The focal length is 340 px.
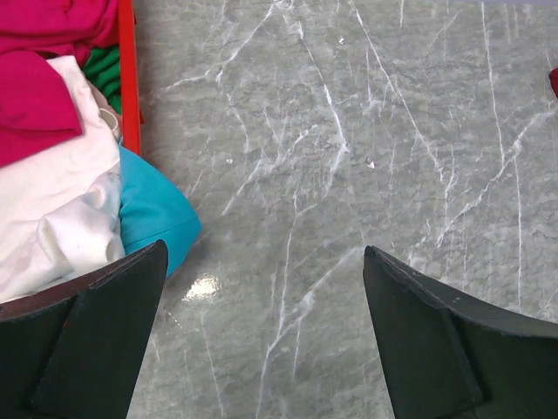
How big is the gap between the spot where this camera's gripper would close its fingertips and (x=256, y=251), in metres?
0.223

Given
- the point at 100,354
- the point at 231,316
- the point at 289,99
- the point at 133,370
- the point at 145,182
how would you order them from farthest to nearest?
the point at 289,99 → the point at 231,316 → the point at 145,182 → the point at 133,370 → the point at 100,354

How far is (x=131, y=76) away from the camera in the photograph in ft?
1.069

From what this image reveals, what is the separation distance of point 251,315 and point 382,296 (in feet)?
0.812

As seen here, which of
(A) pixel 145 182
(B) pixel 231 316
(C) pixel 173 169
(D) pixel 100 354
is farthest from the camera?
(C) pixel 173 169

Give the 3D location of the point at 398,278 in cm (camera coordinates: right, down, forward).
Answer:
(3.7, 2.1, 10.5)

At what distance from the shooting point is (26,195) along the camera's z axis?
0.295m

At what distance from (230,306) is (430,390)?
11.16 inches

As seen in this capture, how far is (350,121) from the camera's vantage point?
446 millimetres

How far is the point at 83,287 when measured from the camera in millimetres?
93

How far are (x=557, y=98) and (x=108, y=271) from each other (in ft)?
2.216

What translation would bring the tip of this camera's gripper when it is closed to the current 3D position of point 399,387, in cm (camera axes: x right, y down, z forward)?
(4.4, 3.7, -4.5)

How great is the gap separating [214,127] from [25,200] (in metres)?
0.206

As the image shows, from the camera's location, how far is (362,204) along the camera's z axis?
41.0cm

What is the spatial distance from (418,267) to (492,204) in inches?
5.73

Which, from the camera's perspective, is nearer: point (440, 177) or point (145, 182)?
point (145, 182)

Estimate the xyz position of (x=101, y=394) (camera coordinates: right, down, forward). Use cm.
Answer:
(-5.0, 5.2, 9.6)

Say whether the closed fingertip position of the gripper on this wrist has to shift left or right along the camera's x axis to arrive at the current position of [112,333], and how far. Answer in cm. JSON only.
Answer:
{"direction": "left", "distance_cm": 4.4}

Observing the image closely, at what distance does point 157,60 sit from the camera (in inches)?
16.76

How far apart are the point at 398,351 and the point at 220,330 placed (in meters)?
0.264

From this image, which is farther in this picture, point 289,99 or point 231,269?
point 289,99

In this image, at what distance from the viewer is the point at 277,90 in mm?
442

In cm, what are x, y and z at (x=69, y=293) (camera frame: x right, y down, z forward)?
(-5.5, 2.2, 8.9)

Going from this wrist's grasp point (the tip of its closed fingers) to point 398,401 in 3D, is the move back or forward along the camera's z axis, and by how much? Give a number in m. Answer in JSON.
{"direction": "back", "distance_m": 0.044}

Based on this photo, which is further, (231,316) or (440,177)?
(440,177)

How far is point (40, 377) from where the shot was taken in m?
0.071

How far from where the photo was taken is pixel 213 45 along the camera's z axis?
447 mm
